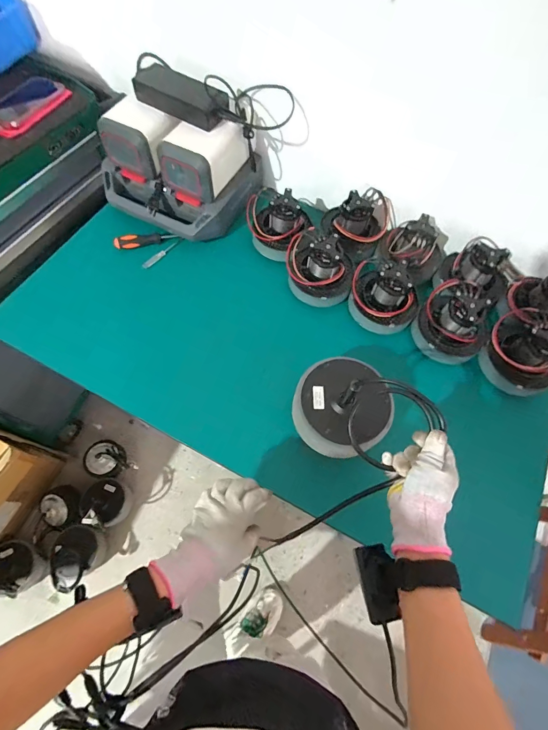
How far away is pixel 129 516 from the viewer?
119.2 cm

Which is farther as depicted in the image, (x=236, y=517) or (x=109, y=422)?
(x=109, y=422)

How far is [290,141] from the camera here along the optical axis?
0.73 meters

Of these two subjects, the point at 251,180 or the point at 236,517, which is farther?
the point at 251,180

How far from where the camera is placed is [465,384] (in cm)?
65.5

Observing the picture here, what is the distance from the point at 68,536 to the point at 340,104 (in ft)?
4.21

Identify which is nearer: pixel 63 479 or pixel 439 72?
pixel 439 72

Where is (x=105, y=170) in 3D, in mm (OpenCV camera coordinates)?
(-357, -412, 743)

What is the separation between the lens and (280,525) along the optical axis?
3.955 ft

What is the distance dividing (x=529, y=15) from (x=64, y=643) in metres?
0.91

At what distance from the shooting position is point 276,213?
0.68m

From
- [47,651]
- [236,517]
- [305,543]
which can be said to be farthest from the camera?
[305,543]

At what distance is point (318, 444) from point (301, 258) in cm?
38.5

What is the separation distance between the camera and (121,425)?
4.297 ft

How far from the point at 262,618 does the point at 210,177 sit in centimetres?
115.7

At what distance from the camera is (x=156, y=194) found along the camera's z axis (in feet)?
2.40

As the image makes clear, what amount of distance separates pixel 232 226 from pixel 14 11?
0.63 metres

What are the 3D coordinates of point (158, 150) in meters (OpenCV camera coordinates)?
(-0.213, -0.395, 0.647)

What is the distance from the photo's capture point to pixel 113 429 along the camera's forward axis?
1300 millimetres

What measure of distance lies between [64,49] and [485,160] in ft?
3.15

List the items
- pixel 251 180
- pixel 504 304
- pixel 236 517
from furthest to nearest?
pixel 251 180
pixel 504 304
pixel 236 517

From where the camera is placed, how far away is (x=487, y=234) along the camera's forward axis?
67.9 centimetres

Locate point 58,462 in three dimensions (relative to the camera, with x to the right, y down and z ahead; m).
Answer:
(-0.740, 0.335, 1.208)
